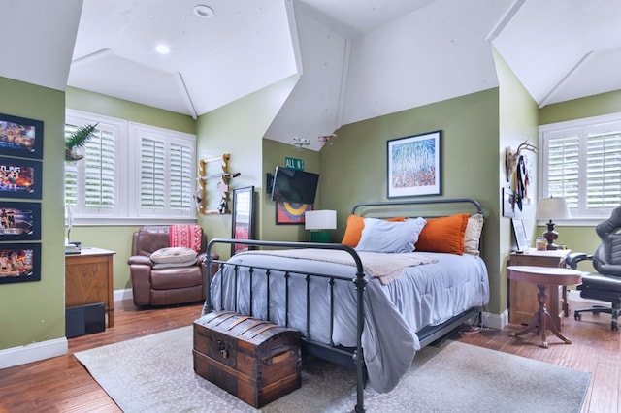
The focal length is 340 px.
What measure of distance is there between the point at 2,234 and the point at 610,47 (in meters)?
6.10

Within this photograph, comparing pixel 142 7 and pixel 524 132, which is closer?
pixel 142 7

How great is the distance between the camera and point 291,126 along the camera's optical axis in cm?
436

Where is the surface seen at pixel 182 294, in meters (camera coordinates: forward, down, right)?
(4.19, 1.09, -1.58)

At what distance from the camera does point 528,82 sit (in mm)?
4023

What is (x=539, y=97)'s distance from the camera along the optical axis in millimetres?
4426

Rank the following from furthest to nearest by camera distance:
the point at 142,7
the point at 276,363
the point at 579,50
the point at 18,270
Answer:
the point at 579,50, the point at 142,7, the point at 18,270, the point at 276,363

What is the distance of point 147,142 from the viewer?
15.9ft

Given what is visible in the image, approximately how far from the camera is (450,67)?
11.6 feet

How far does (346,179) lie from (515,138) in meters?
2.06

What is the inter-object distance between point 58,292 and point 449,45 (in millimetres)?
4186

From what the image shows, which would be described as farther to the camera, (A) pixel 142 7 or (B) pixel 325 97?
(B) pixel 325 97

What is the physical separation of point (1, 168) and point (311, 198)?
129 inches

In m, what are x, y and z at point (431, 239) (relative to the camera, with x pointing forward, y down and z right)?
(3.36, 0.33, 1.20)

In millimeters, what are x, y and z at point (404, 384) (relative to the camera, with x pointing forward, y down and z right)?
(2174, 1142, 601)

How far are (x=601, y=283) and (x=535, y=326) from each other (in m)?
0.90

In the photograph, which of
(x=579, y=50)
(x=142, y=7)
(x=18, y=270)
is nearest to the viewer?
(x=18, y=270)

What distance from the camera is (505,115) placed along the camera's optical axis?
3527 millimetres

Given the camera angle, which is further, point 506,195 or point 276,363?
point 506,195

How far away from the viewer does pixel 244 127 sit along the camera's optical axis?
4566mm

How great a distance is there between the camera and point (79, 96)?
4301 millimetres

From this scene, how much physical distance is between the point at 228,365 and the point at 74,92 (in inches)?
162

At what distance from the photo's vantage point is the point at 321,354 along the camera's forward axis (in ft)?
6.86
